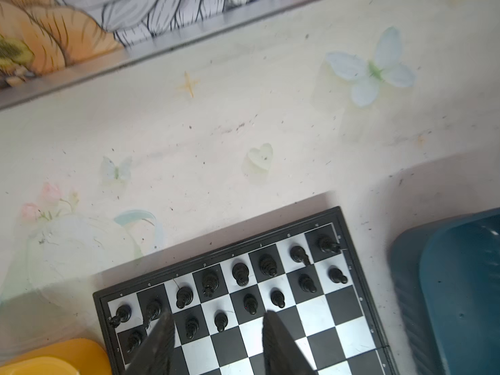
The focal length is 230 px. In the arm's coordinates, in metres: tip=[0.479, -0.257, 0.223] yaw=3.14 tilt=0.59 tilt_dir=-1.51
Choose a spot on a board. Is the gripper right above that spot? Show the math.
Board: pixel (330, 320)
Where the gripper would land: (223, 261)
Gap right in the picture ≈ 0.125 m
Gap up in the picture ≈ -0.064 m
Picture right, in the arm's axes = (cos(yaw), sin(yaw)) = (cos(3.14), sin(3.14)) = (-1.000, 0.002)
Picture up, in the arm's axes = (-sin(yaw), cos(yaw)) = (-0.002, -1.000)
Move = gap right * picture right + gap up * picture up = 0.125 * (-1.000, 0.002) + (-0.064) * (-0.002, -1.000) = (-0.125, 0.064) m
Target = tip + move = (0.479, -0.257) + (-0.125, 0.064) = (0.354, -0.193) m
Length of the move = sqrt((-0.125)^2 + 0.064^2) = 0.140 m
Lined up (within 0.02 m)? 0.140 >= 0.02, so no
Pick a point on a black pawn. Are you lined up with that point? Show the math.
Black pawn: pixel (306, 283)
Where the gripper would land: (223, 261)
Gap right in the picture ≈ 0.096 m
Gap up in the picture ≈ -0.023 m
Picture right, in the arm's axes = (cos(yaw), sin(yaw)) = (cos(3.14), sin(3.14)) = (-1.000, 0.002)
Picture up, in the arm's axes = (-sin(yaw), cos(yaw)) = (-0.002, -1.000)
Move = gap right * picture right + gap up * picture up = 0.096 * (-1.000, 0.002) + (-0.023) * (-0.002, -1.000) = (-0.096, 0.023) m
Target = tip + move = (0.479, -0.257) + (-0.096, 0.023) = (0.383, -0.234) m
Length of the move = sqrt((-0.096)^2 + 0.023^2) = 0.099 m
Lined up (within 0.02 m)? 0.099 >= 0.02, so no
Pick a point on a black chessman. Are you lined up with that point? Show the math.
Black chessman: pixel (122, 316)
Where the gripper would land: (223, 261)
Gap right in the picture ≈ -0.119 m
Gap up in the picture ≈ -0.058 m
Picture right, in the arm's axes = (cos(yaw), sin(yaw)) = (cos(3.14), sin(3.14)) = (-1.000, 0.002)
Picture up, in the arm's axes = (-sin(yaw), cos(yaw)) = (-0.002, -1.000)
Move = gap right * picture right + gap up * picture up = -0.119 * (-1.000, 0.002) + (-0.058) * (-0.002, -1.000) = (0.119, 0.058) m
Target = tip + move = (0.479, -0.257) + (0.119, 0.058) = (0.598, -0.199) m
Length of the move = sqrt(0.119^2 + 0.058^2) = 0.132 m
Lined up (within 0.02 m)? 0.132 >= 0.02, so no
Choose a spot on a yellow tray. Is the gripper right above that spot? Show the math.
Yellow tray: pixel (72, 374)
Where the gripper would land: (223, 261)
Gap right in the picture ≈ -0.151 m
Gap up in the picture ≈ -0.097 m
Picture right, in the arm's axes = (cos(yaw), sin(yaw)) = (cos(3.14), sin(3.14)) = (-1.000, 0.002)
Picture up, in the arm's axes = (-sin(yaw), cos(yaw)) = (-0.002, -1.000)
Move = gap right * picture right + gap up * picture up = -0.151 * (-1.000, 0.002) + (-0.097) * (-0.002, -1.000) = (0.151, 0.097) m
Target = tip + move = (0.479, -0.257) + (0.151, 0.097) = (0.630, -0.160) m
Length of the move = sqrt(0.151^2 + 0.097^2) = 0.179 m
Lined up (within 0.02 m)? 0.179 >= 0.02, so no
